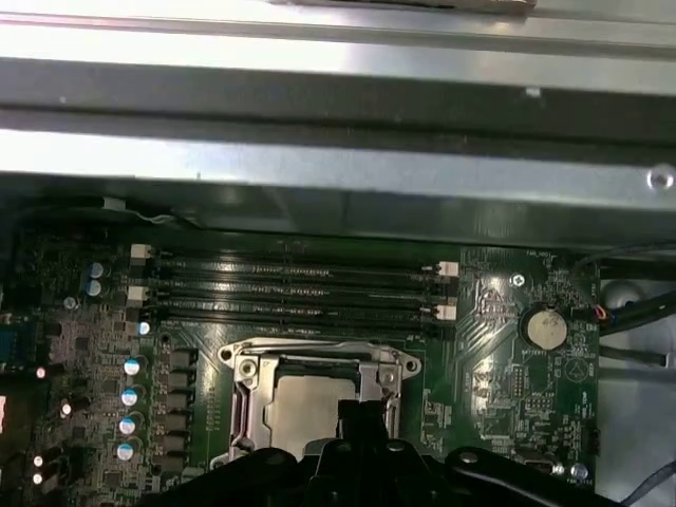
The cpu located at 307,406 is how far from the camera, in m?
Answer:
Roughly 0.203 meters from the viewpoint.
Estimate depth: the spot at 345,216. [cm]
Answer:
Roughly 15.6 centimeters.
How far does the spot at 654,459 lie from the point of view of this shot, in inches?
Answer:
That's 8.8 inches.
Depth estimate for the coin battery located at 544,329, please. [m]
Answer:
Approximately 0.207 meters.
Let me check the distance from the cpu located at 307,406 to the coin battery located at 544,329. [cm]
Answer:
About 12.3 centimeters.
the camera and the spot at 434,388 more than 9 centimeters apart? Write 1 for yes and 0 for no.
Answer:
1
